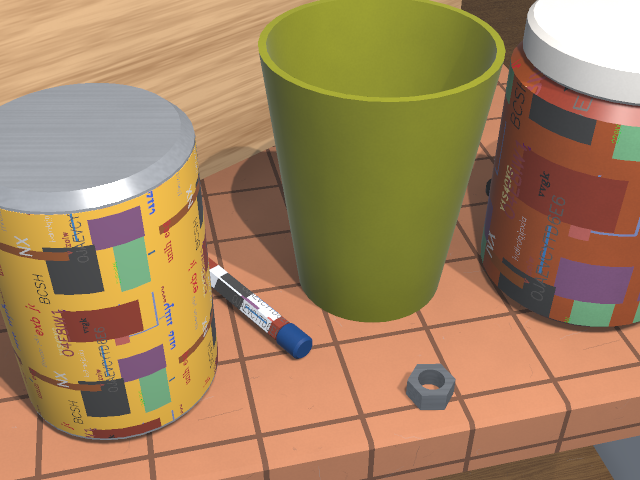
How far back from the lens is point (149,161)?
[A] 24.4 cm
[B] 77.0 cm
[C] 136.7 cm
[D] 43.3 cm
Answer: A
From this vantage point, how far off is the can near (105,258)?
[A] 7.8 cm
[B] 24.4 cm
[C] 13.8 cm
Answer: B
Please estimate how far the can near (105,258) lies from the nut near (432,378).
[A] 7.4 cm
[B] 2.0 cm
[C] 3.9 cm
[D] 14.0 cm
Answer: D
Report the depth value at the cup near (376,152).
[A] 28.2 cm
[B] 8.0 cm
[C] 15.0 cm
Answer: A
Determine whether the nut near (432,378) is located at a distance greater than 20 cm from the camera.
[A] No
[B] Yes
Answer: B
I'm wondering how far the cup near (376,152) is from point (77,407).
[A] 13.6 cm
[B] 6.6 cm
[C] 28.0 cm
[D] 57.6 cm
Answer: A
